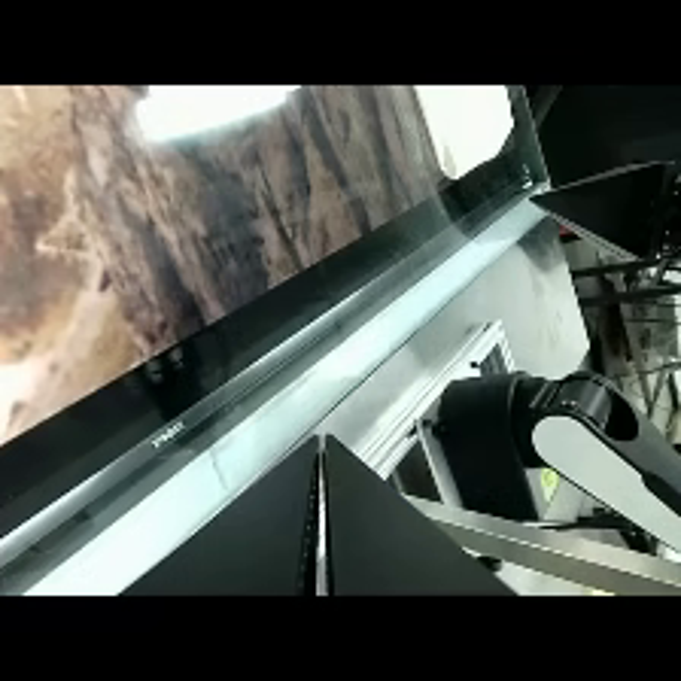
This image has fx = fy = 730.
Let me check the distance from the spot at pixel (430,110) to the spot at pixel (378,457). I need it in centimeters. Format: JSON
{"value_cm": 39.9}
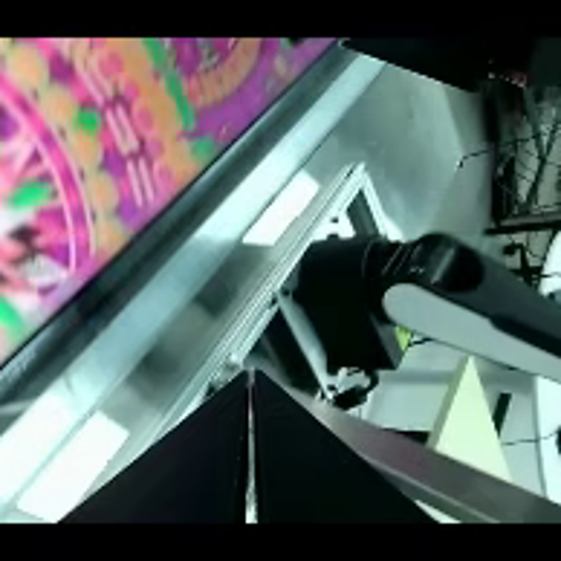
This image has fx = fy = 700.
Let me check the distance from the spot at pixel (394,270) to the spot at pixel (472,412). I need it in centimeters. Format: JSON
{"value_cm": 46.2}
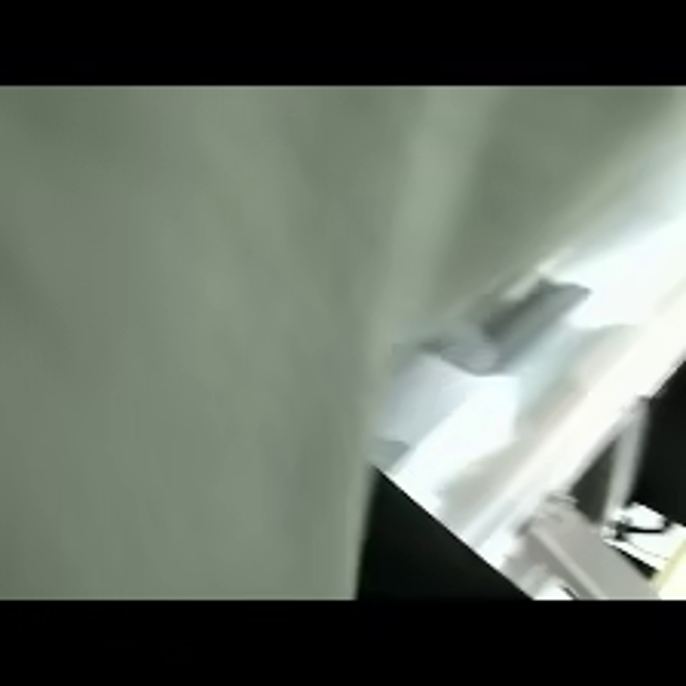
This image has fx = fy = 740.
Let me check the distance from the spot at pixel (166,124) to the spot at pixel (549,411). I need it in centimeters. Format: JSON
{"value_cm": 32.3}
